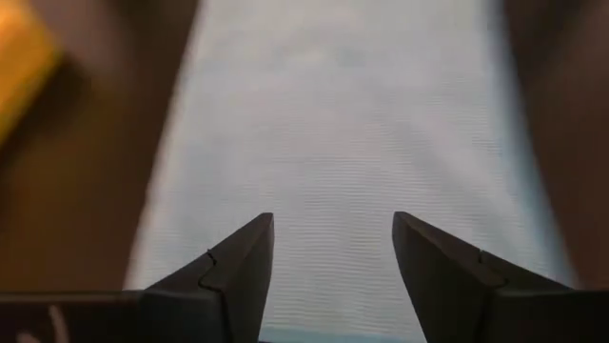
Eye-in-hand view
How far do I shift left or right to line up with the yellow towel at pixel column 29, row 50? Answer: left 0.199 metres
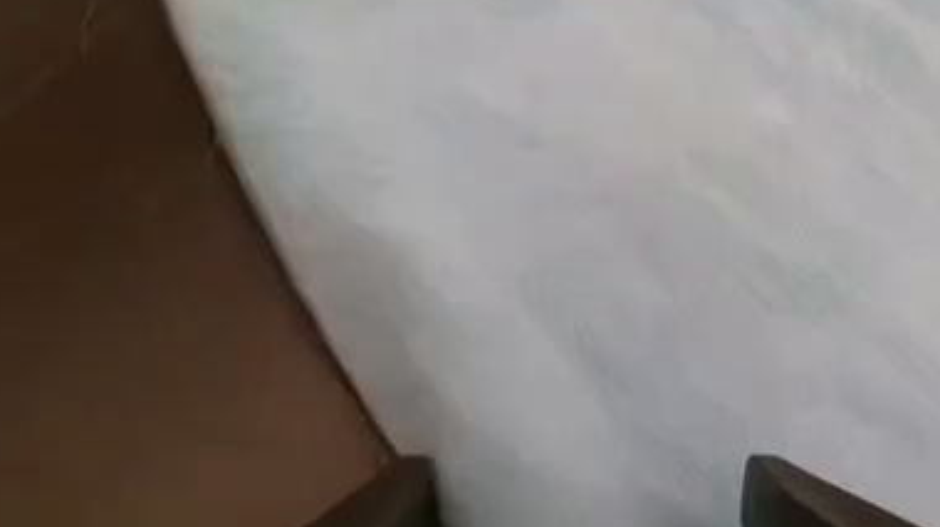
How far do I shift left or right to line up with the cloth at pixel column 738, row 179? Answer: right 0.028 metres
